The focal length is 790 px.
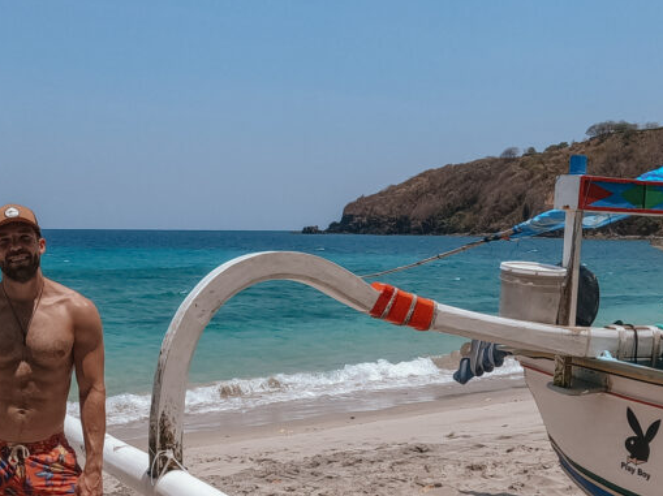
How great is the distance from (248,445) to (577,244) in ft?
15.0

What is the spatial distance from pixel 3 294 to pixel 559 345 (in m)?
2.63

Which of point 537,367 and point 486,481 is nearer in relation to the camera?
point 537,367

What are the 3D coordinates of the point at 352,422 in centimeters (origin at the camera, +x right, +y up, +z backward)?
(23, -203, -914)

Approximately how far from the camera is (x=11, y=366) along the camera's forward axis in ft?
8.64

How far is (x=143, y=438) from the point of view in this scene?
806 cm

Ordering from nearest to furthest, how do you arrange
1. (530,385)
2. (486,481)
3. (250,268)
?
(250,268) < (530,385) < (486,481)

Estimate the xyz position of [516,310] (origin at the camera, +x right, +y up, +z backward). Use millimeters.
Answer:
(972, -344, -4350)

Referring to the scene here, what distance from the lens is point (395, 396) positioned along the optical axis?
1108 centimetres

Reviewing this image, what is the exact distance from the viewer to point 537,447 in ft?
23.2

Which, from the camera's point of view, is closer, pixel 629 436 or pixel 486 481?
pixel 629 436

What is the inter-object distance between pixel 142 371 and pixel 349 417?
415 cm

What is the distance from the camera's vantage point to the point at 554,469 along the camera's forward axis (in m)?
6.28

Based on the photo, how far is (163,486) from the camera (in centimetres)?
289

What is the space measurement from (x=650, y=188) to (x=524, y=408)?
5.97 meters

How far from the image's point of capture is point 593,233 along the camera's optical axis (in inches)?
236

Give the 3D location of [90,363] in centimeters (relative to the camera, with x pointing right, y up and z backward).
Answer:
(-87, -42, -277)

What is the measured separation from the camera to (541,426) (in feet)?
26.5

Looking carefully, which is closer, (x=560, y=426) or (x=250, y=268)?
(x=250, y=268)

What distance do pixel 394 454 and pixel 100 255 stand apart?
6037 cm

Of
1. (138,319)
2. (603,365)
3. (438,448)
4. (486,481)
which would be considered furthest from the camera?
(138,319)

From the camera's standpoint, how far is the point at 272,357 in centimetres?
1376

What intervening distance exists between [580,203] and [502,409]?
598cm
